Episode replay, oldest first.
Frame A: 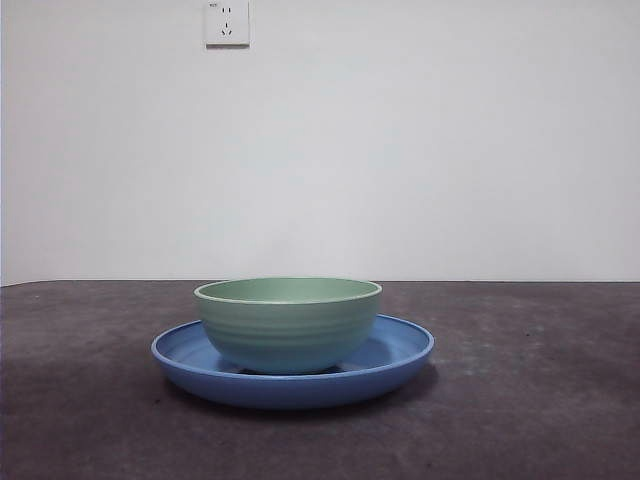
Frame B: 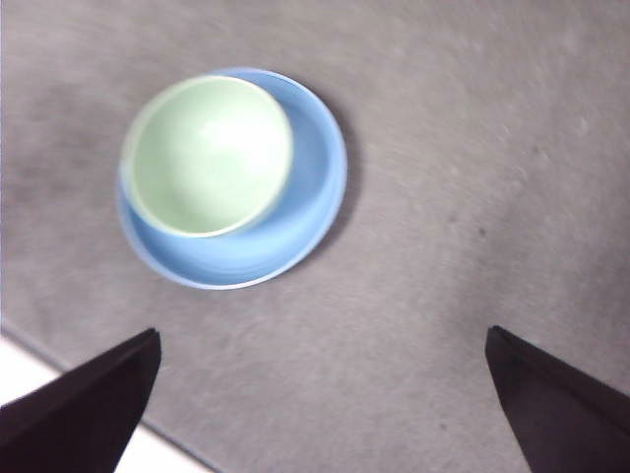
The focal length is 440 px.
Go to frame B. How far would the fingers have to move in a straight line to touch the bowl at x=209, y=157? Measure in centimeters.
Approx. 30.6 centimetres.

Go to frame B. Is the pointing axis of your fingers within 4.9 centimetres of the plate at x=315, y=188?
Yes.

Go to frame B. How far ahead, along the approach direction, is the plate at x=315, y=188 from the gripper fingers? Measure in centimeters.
Approx. 26.1 centimetres.

